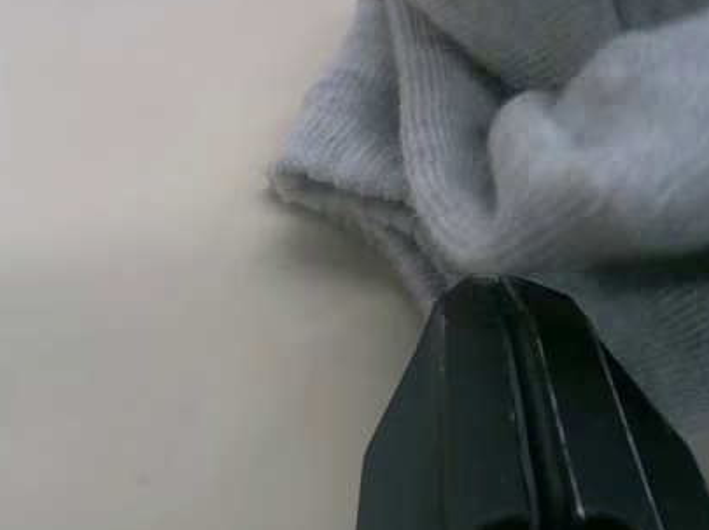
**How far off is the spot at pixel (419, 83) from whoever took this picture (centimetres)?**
8.9 centimetres

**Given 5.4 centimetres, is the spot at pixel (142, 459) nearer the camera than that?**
No

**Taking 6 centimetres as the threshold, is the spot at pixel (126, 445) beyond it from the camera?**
Yes

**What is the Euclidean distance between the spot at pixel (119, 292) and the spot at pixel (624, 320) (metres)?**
0.076 metres

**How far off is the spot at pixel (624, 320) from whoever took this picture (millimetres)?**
88 millimetres

